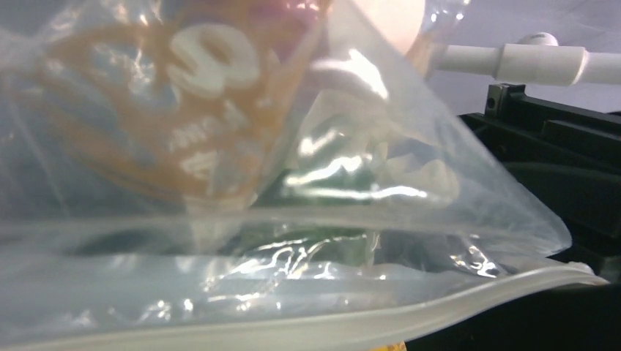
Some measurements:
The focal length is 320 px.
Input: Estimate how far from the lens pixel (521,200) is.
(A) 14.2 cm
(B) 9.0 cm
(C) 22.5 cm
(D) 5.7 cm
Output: A
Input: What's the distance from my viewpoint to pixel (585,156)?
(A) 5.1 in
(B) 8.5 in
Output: A
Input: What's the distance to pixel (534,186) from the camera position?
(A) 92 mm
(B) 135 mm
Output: B
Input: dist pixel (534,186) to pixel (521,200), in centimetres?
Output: 1.0 cm
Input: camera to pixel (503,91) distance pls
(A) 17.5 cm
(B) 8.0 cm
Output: A
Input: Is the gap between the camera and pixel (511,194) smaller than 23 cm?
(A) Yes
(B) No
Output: A
